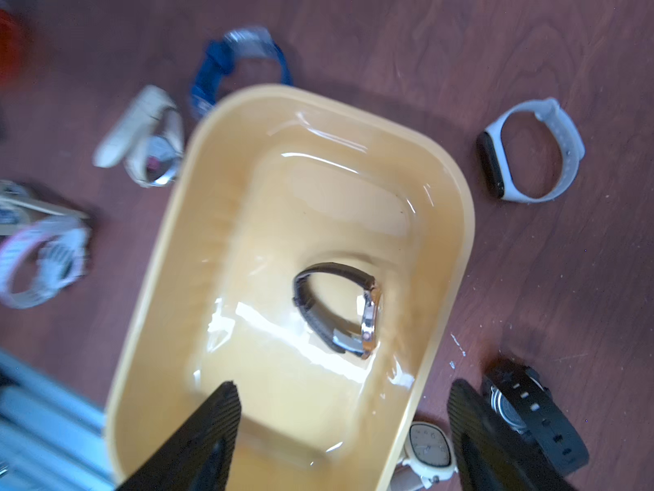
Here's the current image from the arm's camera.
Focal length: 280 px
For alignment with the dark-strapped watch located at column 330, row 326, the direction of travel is left.
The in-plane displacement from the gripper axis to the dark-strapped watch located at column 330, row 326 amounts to 12 mm to the left and 52 mm down.
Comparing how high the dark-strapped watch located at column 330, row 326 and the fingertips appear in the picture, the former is higher.
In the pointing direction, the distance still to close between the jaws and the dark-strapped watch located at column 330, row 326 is 90 mm.
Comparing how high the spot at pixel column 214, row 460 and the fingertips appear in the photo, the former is lower.
